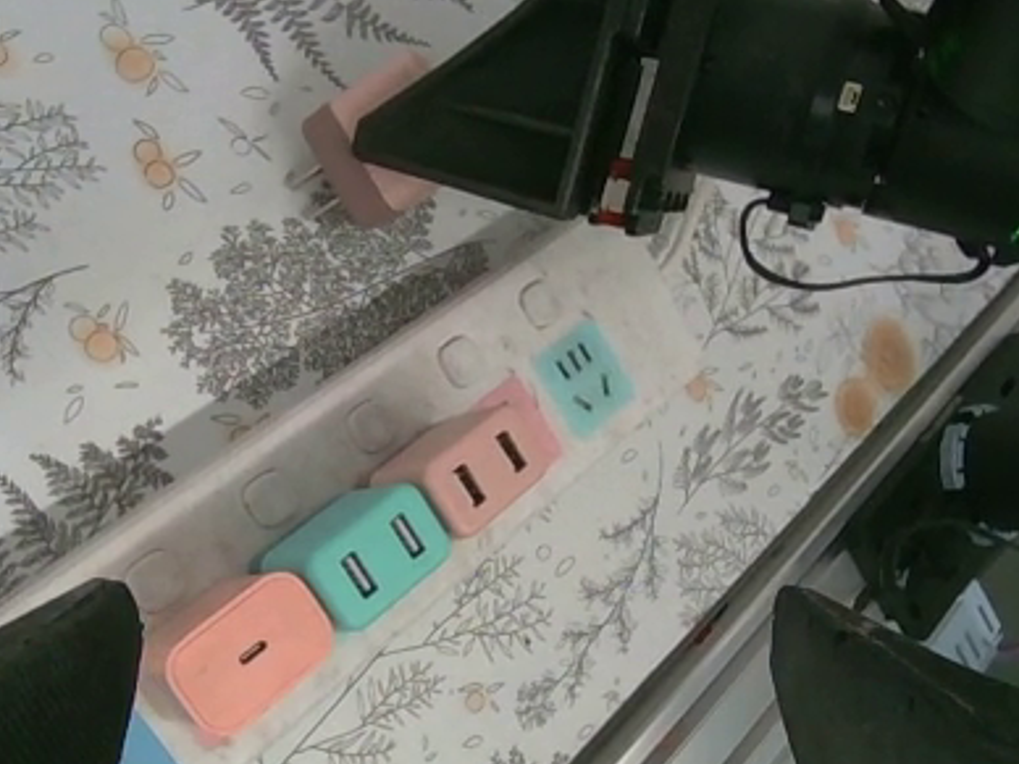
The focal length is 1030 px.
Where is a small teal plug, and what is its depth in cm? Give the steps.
Position in the image: (579, 368)
Edges: (553, 341), (611, 419)
Span in pixels = √((611 − 553)² + (419 − 341)²) = 97 px
Actual span ≈ 3.6 cm
Depth = focal length × actual span ÷ span in pixels = 1030 × 3.6 ÷ 97 = 38.2 cm
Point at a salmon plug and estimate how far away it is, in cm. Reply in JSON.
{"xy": [242, 644], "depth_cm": 25.6}
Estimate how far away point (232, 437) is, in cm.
33.6
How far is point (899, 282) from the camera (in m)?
0.527
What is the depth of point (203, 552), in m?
0.296
